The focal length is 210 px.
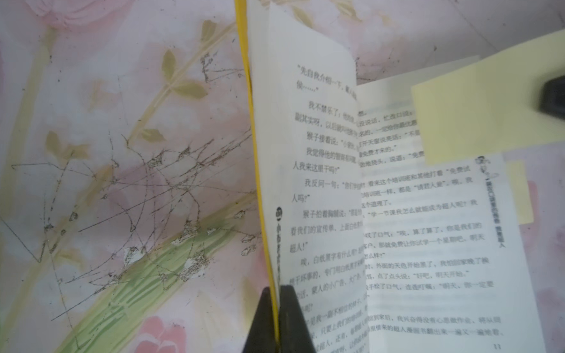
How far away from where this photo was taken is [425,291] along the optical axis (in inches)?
6.05

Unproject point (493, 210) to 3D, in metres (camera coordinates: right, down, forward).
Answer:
(0.141, 0.021, 0.147)

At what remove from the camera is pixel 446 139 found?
0.131m

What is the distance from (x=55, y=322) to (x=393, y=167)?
30.1 cm

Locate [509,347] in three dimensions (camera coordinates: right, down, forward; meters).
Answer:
(0.146, 0.103, 0.140)

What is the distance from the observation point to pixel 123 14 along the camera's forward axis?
0.606 feet

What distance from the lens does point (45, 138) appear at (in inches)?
7.03

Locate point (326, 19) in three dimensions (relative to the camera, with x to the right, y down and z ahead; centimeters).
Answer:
(3.9, -13.3, 19.5)

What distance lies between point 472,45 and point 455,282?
0.651 feet

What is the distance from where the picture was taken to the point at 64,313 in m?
0.176

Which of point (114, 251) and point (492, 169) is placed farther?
point (114, 251)

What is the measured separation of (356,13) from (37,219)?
0.325 meters

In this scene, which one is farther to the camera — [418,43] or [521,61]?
[418,43]

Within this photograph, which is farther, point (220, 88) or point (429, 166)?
point (220, 88)

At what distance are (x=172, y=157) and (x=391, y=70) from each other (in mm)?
207

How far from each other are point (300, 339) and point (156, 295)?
0.553 ft

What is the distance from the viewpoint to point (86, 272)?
0.584 feet

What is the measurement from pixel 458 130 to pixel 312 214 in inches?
3.81

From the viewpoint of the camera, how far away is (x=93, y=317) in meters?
0.177

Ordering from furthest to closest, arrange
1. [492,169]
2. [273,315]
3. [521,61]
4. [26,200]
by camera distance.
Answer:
1. [26,200]
2. [492,169]
3. [521,61]
4. [273,315]

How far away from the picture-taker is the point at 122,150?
0.182 meters

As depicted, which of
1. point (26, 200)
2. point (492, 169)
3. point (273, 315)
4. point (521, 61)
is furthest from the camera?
point (26, 200)

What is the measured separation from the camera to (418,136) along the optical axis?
16.3cm
